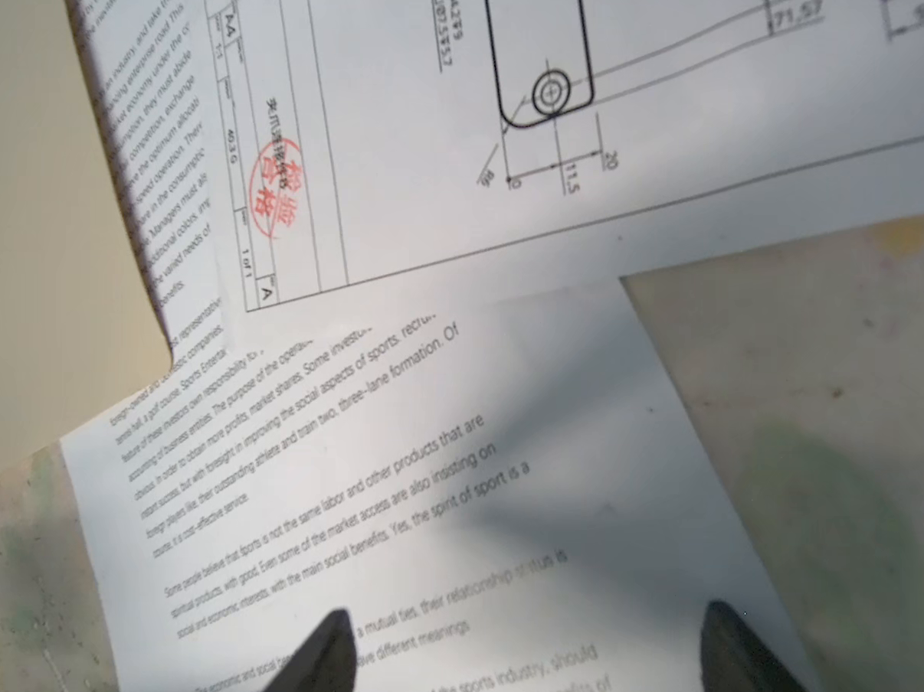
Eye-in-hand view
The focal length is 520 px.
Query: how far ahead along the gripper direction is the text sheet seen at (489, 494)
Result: The fingertips would come level with the text sheet seen at (489, 494) after a forward move of 2.5 cm.
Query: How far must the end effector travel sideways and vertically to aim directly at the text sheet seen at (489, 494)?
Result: Pointing the fingers straight at the text sheet seen at (489, 494) calls for a shift of 0.5 cm left and 0.7 cm up.
